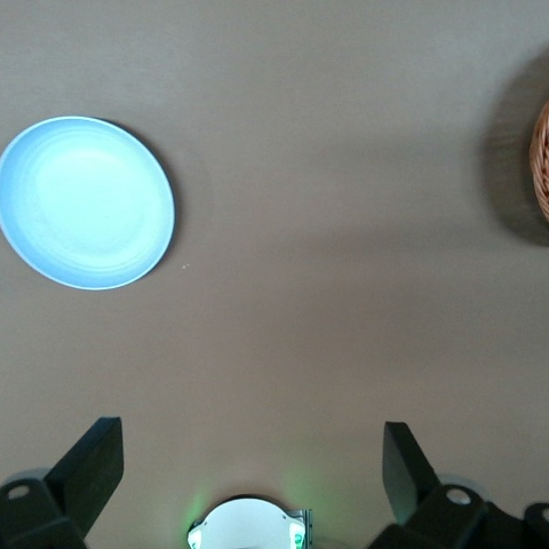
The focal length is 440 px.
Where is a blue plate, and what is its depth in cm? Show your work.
Location: (84, 199)
Opposite edges: (84, 117), (84, 288)
Span in the image = 288 − 117 = 171 px
Real span ≈ 19.9 cm
Depth = focal length × real span / span in the image = 440 × 19.9 / 171 = 51.2 cm
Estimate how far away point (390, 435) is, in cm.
14.1
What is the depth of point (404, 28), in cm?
47.7
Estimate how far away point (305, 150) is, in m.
0.516
